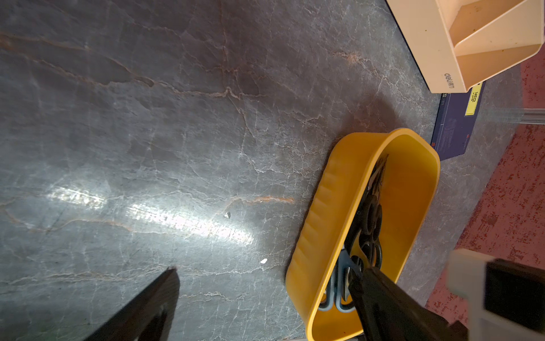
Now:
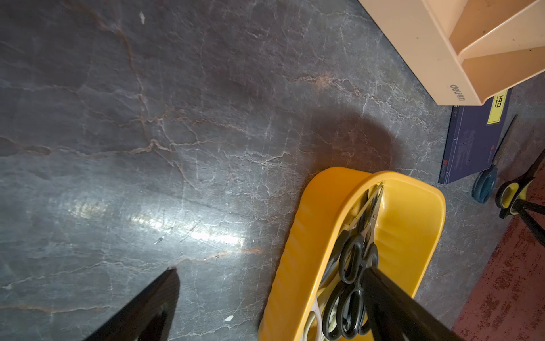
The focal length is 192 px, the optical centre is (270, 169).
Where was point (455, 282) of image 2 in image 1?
[433, 257]
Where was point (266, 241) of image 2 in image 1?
[298, 192]
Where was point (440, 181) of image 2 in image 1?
hidden
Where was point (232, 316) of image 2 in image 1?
[266, 259]
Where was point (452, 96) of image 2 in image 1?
[444, 84]
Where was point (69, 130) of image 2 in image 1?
[169, 67]
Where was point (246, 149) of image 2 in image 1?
[293, 107]
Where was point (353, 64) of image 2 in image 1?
[374, 48]
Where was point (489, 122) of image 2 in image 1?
[466, 113]
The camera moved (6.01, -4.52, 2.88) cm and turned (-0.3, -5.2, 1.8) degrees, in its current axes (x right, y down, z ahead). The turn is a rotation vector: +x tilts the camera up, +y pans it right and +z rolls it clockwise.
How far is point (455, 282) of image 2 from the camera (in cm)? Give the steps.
In image 1: (433, 257)
Lens distortion: small, but non-square pixels can throw off triangulation
Depth by eye ≈ 46.3 cm
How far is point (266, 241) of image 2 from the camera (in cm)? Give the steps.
In image 1: (298, 192)
Lens distortion: small
Without the rotation = (298, 192) rotated by (0.3, 5.2, -1.8) degrees = (317, 190)
Shift in x = 317 − 266 = 51 px
Pixels from centre = 317 − 270 = 47 px
Depth = (focal length × move right − pixels from centre × move ahead) ÷ shift = (192 × 6.01 − 47 × 2.88) ÷ 51 = (1153.92 − 135.36) ÷ 51 = 1018.56 ÷ 51 = 20.0 cm
